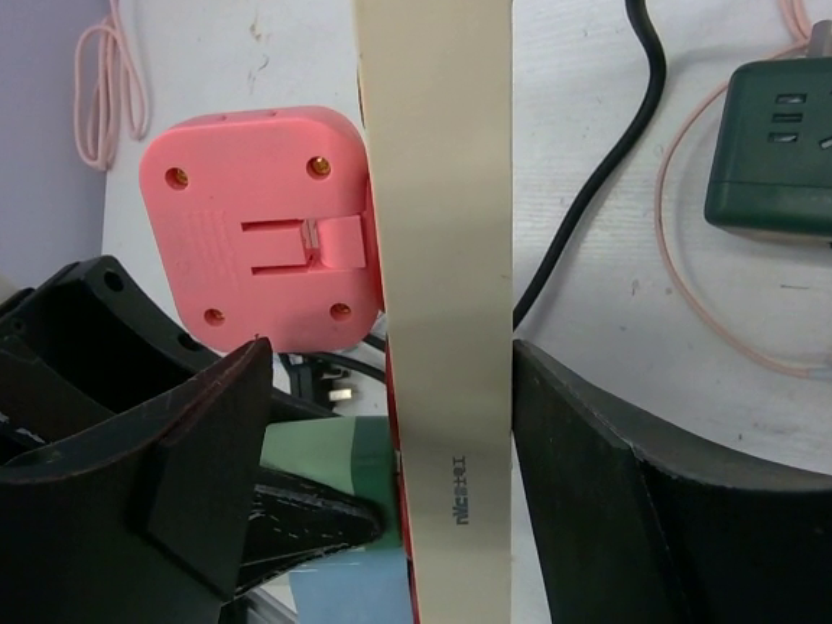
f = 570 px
Operator: On the horizontal interval spanning the centers of the pink power strip socket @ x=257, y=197 and the dark green adapter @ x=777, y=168, which end, left or right, is the pink power strip socket at?
Robot: left
Operator: If I nudge the dark green adapter horizontally to decrease its separation from the gripper, does it move right or left?
Robot: left
Operator: Poking the pink power strip socket so it moves toward the image's vertical centre line: left or right side?
Robot: left
